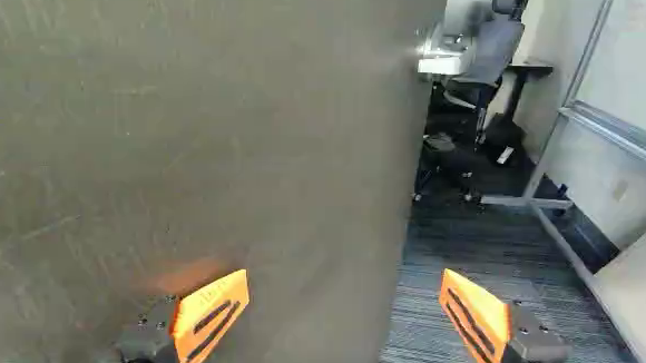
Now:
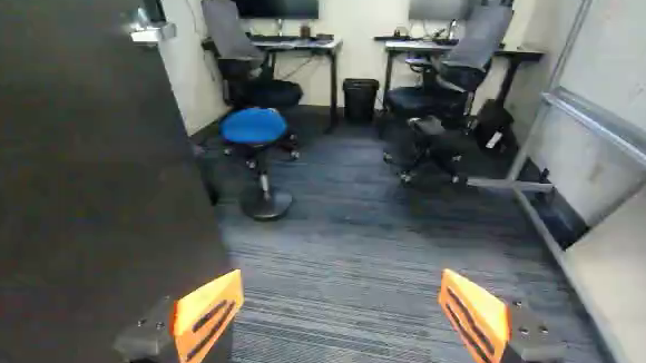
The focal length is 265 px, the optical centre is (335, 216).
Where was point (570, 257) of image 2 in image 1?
[601, 282]
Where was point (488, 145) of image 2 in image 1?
[499, 160]
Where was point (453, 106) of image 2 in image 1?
[464, 122]
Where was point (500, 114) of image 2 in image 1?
[510, 128]
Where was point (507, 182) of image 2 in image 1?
[524, 199]
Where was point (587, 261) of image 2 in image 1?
[621, 286]
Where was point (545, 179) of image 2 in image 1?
[563, 196]
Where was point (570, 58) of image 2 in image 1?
[588, 71]
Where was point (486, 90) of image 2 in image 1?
[494, 105]
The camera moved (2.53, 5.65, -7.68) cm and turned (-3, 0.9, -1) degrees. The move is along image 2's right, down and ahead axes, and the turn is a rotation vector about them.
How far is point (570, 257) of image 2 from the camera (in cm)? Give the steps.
Same point in image 1: (601, 282)
Lens distortion: too large to triangulate
Estimated depth: about 129.7 cm
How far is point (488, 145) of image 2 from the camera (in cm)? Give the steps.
Same point in image 1: (499, 160)
Lens distortion: small
Without the rotation = (499, 160) rotated by (3, -0.9, 1) degrees = (496, 149)
Parallax in x = 496 - 488 = 8 px, too small to triangulate
Estimated depth: about 234.1 cm
